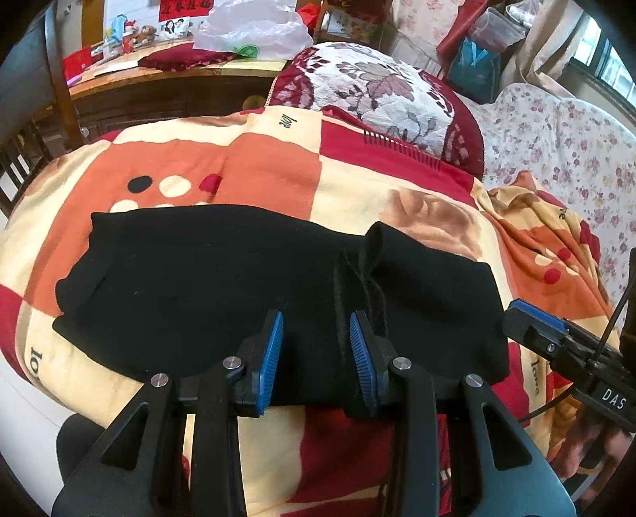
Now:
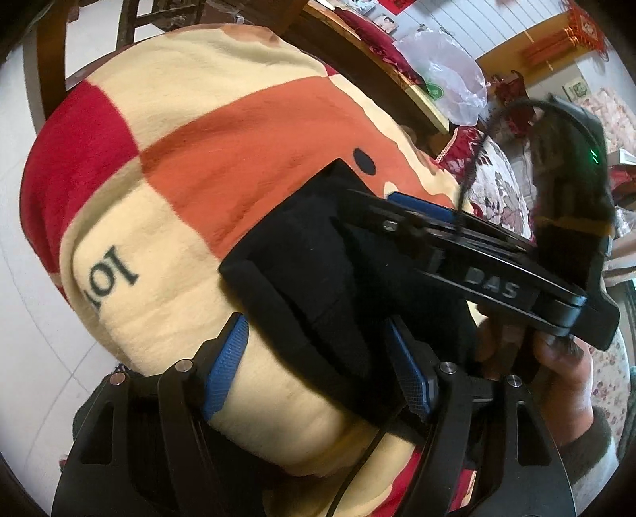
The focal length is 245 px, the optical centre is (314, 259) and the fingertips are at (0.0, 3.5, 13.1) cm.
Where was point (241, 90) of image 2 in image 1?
[51, 219]
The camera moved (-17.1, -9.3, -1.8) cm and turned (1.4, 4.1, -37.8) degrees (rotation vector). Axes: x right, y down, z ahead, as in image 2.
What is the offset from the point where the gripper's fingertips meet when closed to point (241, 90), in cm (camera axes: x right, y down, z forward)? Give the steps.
Same point in image 1: (51, 219)
Lens distortion: too large to triangulate
Depth ≈ 15.6 cm
Right of the camera ≈ -5.8 cm
Down from the camera ≈ -13.6 cm
Offset = (right, down, depth) − fingertips = (-5.8, -13.6, 15.6) − (0.0, 3.5, 13.1) = (-5.8, -17.1, 2.5) cm
Between the fingers? no
